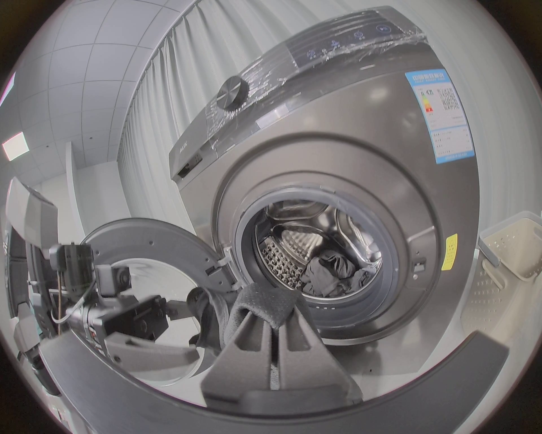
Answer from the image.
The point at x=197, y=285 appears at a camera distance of 29.9cm.
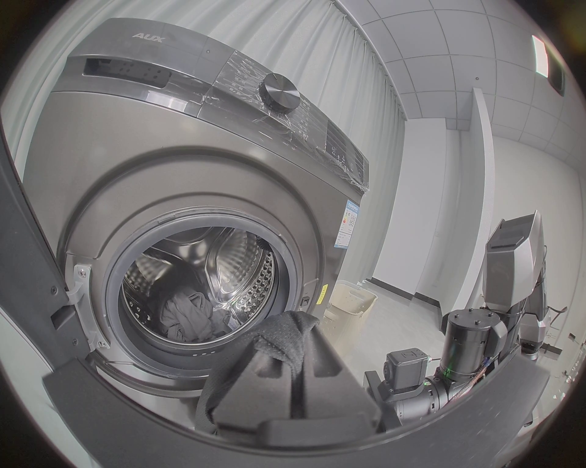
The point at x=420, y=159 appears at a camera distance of 186.8cm.
